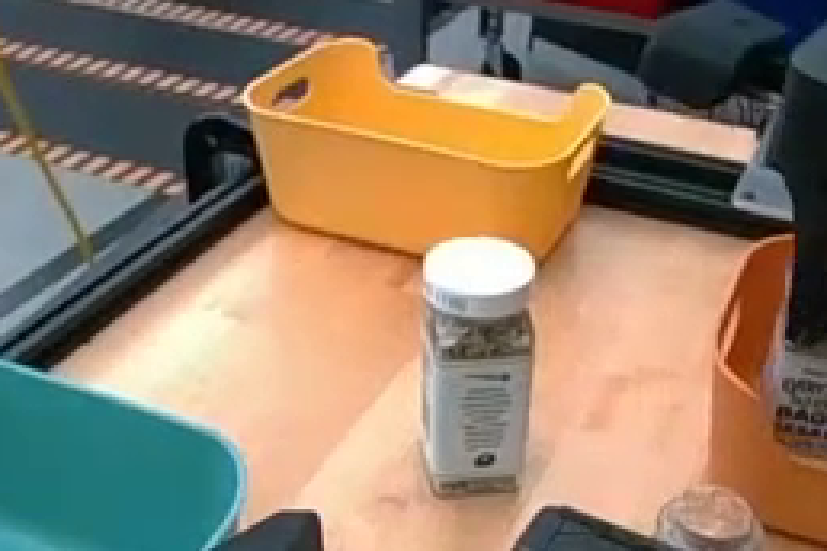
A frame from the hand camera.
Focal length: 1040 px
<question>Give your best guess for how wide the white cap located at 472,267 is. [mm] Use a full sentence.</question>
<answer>Measured across, the white cap located at 472,267 comes to 43 mm.</answer>
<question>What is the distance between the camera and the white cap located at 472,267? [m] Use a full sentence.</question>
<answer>The camera sees the white cap located at 472,267 at a depth of 0.413 m.</answer>
